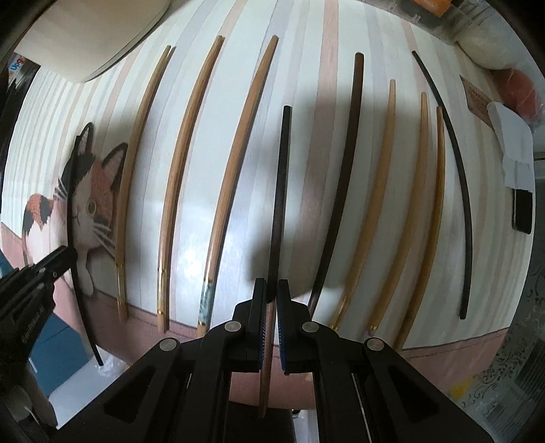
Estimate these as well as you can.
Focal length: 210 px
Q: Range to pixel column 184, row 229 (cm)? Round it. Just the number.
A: 11
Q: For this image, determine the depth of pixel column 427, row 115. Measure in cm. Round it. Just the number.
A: 9
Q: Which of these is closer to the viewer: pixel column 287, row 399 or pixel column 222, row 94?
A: pixel column 222, row 94
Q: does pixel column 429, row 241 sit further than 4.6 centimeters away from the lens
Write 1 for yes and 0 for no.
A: 1
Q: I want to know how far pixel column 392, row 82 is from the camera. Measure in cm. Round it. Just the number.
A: 9
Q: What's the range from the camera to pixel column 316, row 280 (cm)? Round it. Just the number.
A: 11
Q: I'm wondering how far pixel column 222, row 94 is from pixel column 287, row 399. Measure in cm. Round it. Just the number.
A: 21
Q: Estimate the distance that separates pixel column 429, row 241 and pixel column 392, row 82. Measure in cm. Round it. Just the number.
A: 10
